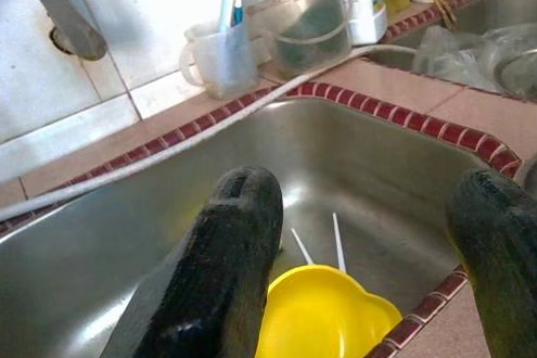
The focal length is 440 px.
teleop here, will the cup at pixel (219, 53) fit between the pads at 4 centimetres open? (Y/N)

N.

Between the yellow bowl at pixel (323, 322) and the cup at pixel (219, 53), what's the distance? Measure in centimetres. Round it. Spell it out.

Thirty centimetres.

